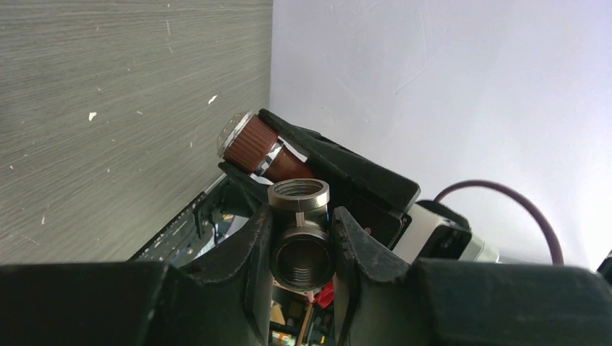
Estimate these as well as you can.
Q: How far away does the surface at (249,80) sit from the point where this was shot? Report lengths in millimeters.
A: 648 mm.
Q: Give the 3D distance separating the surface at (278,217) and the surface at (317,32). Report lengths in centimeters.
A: 68 cm.
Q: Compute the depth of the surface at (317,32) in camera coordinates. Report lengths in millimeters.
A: 711 mm.
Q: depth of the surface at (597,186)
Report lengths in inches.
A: 28 in.
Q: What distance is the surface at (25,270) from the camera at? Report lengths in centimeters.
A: 3 cm.
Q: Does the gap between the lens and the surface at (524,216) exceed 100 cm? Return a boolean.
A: False
